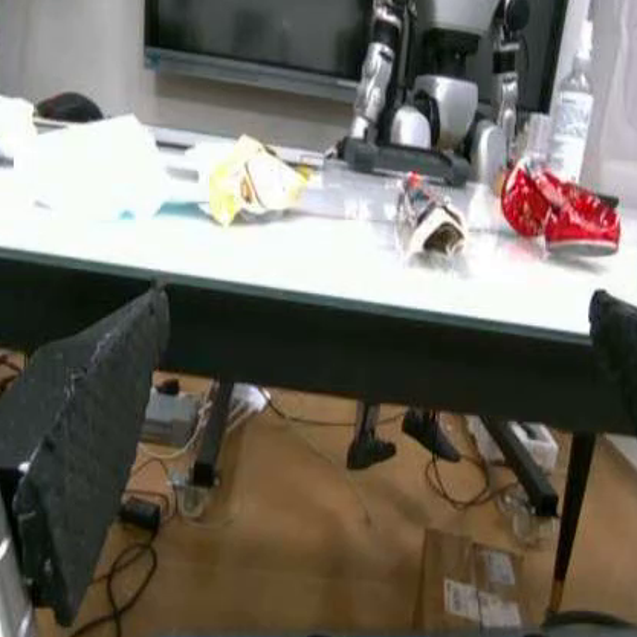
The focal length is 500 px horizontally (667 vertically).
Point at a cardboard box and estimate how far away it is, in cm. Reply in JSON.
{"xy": [469, 579], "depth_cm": 101.5}
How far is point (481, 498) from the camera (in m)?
1.664
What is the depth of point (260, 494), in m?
1.514
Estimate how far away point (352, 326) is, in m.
0.266
